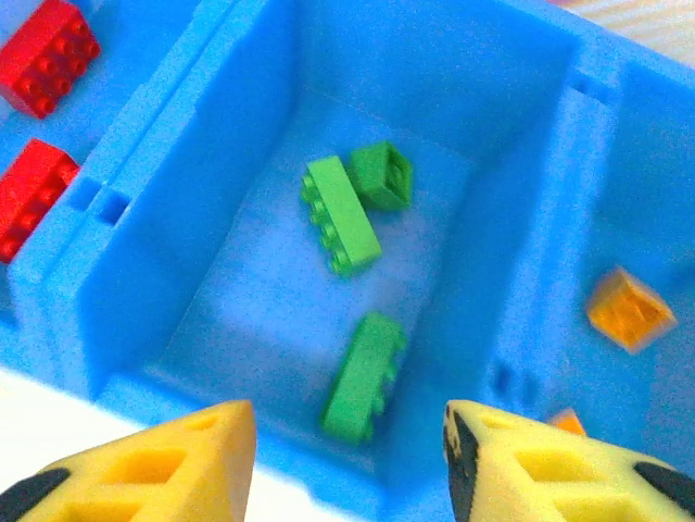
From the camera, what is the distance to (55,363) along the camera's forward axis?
15.8 cm

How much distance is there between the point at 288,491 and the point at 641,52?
27.3 cm

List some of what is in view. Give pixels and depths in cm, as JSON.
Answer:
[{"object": "glossy blue bin", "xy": [521, 218], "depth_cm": 17.1}]

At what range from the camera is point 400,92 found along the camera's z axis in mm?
256

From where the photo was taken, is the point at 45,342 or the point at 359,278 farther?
the point at 359,278

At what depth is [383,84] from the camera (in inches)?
10.06

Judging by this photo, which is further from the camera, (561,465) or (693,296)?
(693,296)

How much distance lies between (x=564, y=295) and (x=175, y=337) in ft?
0.63

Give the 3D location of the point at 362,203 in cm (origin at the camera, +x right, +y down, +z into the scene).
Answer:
(1.2, -3.6, 26.5)

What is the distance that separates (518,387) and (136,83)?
11.12 inches

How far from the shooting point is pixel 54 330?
0.14 meters

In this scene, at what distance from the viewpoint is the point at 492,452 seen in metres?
0.07

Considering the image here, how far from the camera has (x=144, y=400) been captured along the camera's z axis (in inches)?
6.93

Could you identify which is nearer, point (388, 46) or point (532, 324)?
point (532, 324)

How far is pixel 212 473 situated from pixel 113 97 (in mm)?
276

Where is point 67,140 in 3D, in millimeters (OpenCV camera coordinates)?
(-167, -74, 258)

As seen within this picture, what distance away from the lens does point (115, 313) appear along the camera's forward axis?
16.1 cm

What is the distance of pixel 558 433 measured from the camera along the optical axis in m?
0.07
